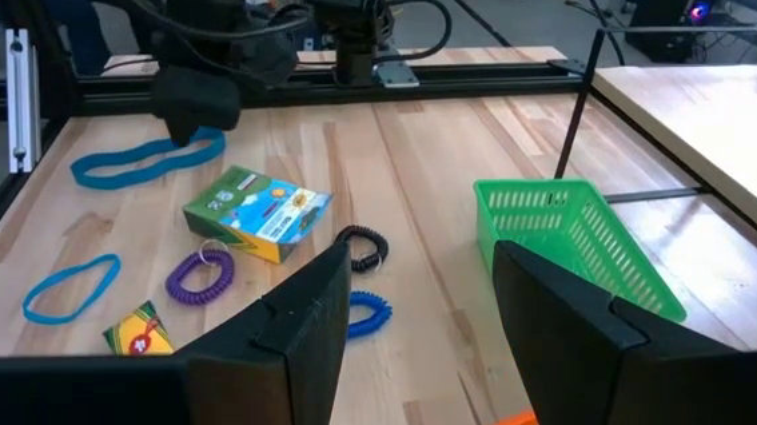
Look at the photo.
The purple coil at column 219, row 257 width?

0.05m

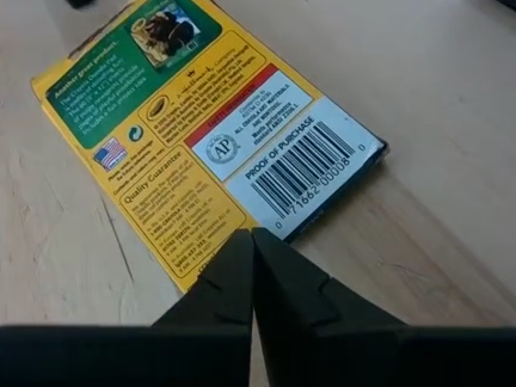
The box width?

0.07m

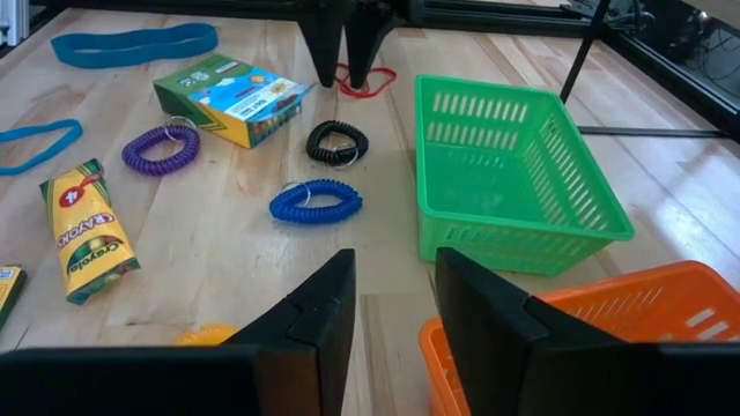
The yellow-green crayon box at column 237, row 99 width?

0.10m

